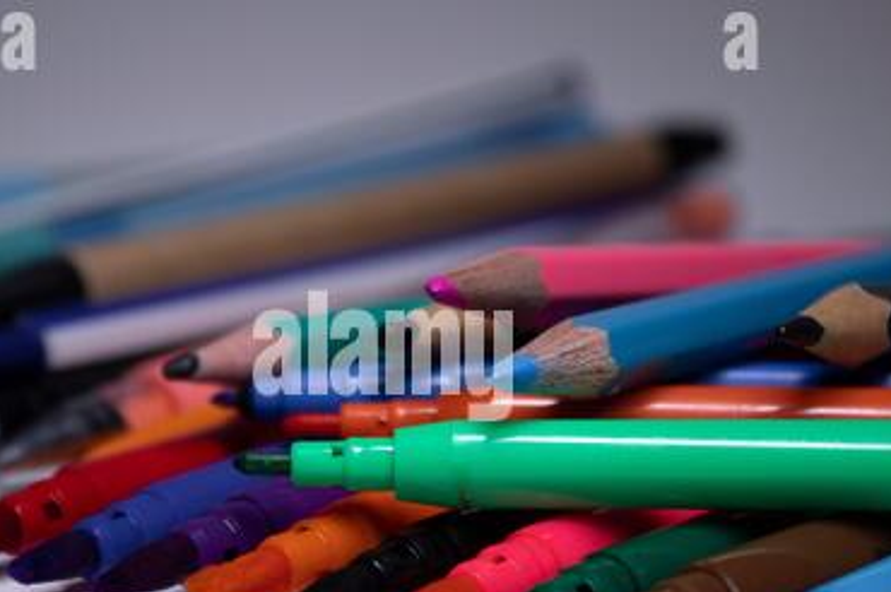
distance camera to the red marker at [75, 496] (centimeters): 34.0
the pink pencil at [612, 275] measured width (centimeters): 0.7
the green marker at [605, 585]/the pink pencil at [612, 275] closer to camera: green marker
